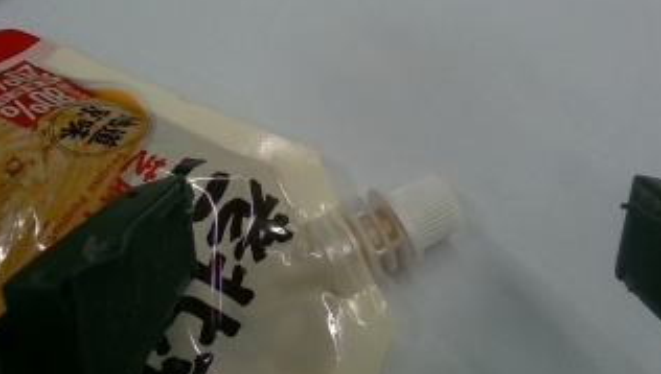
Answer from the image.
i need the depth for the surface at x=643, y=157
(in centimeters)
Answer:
13.4 centimeters
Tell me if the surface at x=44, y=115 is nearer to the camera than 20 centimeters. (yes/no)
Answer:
yes
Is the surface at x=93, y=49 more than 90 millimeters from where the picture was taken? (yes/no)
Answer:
yes
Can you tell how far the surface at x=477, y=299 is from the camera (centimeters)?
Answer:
11.9 centimeters
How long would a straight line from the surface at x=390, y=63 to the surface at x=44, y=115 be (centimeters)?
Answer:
10.3 centimeters
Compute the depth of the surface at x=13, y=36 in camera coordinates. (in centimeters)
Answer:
15.5 centimeters
